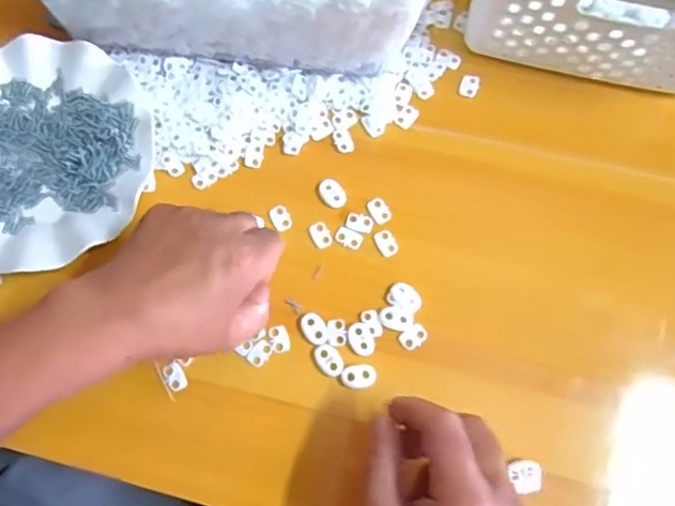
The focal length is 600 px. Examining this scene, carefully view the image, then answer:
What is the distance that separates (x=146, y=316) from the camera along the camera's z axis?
320 mm

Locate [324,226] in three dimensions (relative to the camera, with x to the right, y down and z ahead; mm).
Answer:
(-11, -19, 438)

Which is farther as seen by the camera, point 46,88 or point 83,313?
point 46,88

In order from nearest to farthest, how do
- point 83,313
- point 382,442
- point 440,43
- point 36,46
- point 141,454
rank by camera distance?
point 83,313
point 382,442
point 141,454
point 36,46
point 440,43

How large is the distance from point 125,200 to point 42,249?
2.68 inches

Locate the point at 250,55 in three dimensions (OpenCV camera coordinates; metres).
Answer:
(-0.069, -0.153, 0.461)

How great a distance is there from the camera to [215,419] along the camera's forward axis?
1.295 feet

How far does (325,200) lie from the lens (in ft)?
1.458

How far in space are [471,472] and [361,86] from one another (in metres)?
0.289

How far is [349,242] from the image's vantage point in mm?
437

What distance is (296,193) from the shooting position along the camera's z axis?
0.445 meters

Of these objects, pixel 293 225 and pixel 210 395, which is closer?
pixel 210 395

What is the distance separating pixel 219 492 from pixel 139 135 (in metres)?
0.255

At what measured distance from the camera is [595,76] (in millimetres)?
476

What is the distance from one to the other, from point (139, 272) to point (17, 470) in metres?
0.230

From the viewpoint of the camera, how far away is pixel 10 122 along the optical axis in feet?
1.406

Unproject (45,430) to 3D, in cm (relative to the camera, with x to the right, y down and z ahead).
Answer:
(-18.9, 11.4, 36.5)

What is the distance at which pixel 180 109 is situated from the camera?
44.9cm

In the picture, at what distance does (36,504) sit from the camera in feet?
1.417

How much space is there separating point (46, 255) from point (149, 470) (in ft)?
0.536

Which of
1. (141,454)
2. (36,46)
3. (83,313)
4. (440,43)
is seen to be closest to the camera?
(83,313)

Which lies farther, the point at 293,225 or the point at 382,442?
the point at 293,225
